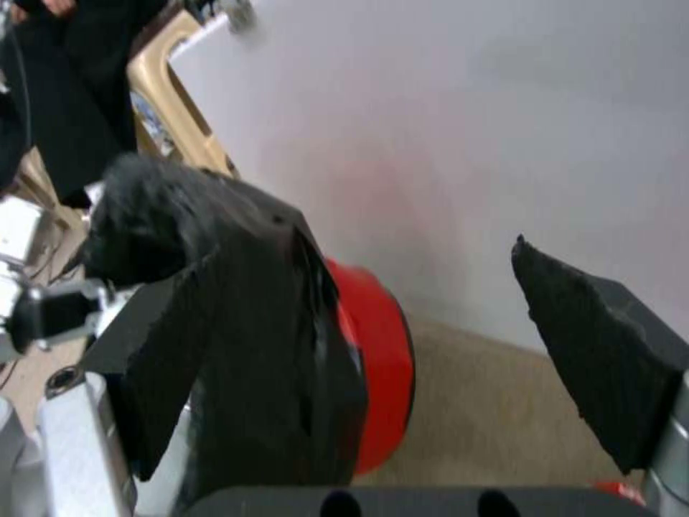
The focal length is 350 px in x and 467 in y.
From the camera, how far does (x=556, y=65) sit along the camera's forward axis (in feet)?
0.739

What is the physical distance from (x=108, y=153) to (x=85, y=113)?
0.324 feet

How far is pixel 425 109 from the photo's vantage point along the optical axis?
308mm

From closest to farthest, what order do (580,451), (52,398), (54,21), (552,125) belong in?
(52,398)
(552,125)
(580,451)
(54,21)

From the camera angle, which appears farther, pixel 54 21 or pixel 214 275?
pixel 54 21

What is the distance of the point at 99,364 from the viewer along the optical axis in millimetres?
74

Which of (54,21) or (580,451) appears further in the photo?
(54,21)

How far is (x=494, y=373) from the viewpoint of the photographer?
488mm

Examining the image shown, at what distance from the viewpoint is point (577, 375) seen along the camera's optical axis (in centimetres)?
9.3

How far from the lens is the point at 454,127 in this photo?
301 millimetres

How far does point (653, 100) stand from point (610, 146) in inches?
1.26

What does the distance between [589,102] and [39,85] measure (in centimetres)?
127.6

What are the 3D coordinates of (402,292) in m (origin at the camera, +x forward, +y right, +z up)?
(0.557, 0.095, -0.040)

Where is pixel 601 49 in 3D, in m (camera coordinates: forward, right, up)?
(0.206, 0.154, 0.093)

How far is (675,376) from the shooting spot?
0.229 ft

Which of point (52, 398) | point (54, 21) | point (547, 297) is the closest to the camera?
point (52, 398)

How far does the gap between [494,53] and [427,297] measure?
0.312 metres

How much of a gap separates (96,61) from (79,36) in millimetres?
58

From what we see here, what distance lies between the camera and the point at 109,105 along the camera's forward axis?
106.1 centimetres

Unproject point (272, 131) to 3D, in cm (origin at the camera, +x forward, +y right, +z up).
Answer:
(49.2, -10.0, 13.5)

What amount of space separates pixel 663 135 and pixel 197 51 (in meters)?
0.499

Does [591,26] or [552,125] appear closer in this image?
[591,26]

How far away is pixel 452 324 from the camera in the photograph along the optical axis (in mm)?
561
